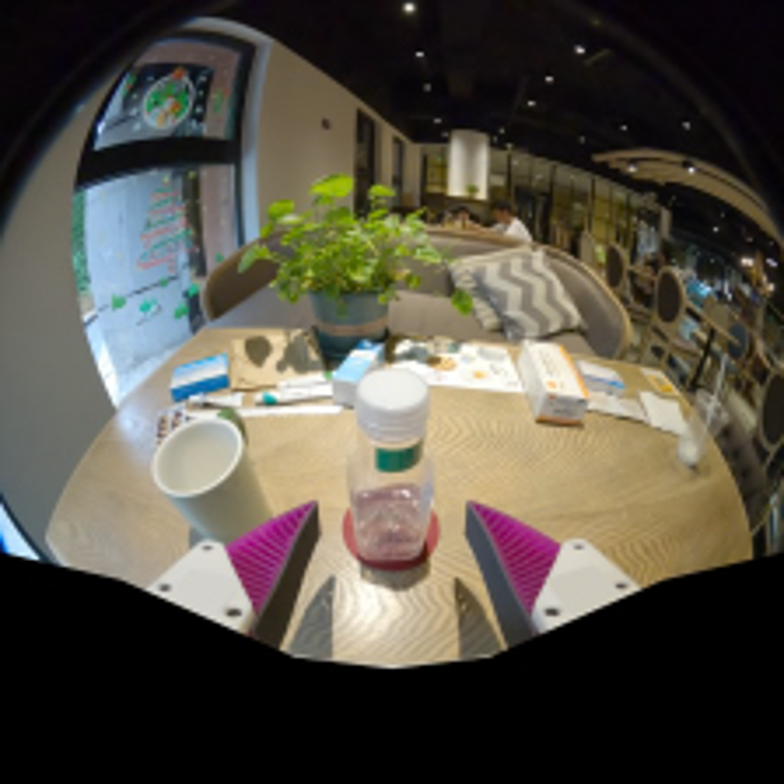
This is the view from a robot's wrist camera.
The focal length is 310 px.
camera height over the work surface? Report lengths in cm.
~25.7 cm
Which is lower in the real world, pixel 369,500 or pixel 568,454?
pixel 568,454
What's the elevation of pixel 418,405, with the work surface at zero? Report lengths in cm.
~16.5 cm
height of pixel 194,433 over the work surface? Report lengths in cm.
~8.7 cm
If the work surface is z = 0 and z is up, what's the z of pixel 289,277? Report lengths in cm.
~14.4 cm
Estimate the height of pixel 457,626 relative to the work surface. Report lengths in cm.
~0.0 cm
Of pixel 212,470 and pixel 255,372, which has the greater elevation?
pixel 212,470
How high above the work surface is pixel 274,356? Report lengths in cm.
~2.4 cm
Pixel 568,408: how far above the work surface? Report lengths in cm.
~2.9 cm
